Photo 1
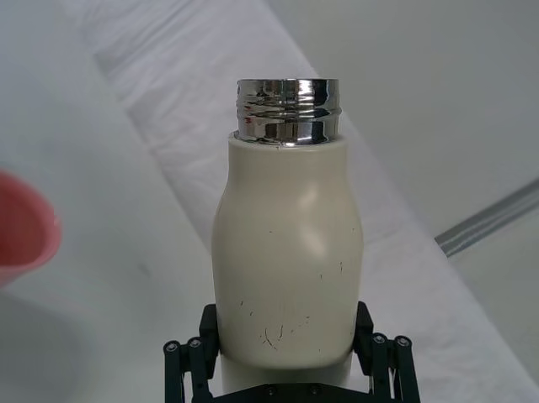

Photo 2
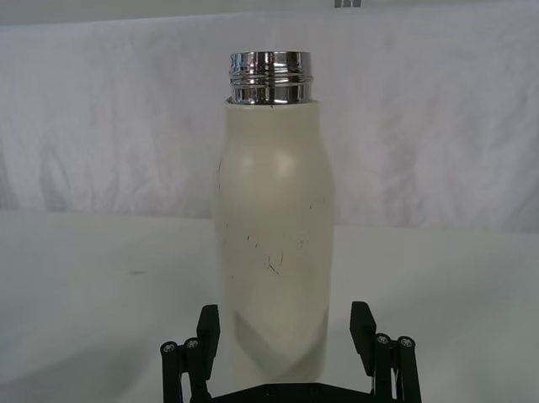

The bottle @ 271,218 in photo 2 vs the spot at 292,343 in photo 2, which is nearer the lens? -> The bottle @ 271,218 in photo 2
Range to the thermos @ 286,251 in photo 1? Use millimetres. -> 126 millimeters
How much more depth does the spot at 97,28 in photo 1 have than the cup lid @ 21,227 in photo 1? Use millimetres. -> 445 millimeters
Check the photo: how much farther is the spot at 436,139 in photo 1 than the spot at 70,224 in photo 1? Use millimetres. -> 382 millimeters
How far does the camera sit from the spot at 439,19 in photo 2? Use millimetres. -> 445 millimeters
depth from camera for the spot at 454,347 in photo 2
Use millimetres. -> 276 millimeters
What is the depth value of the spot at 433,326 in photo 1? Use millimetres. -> 510 millimeters
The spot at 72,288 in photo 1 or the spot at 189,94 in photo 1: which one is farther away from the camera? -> The spot at 189,94 in photo 1
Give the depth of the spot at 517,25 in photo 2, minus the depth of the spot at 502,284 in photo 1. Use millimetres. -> -250 millimeters
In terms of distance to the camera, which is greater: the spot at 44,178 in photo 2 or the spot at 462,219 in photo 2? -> The spot at 44,178 in photo 2
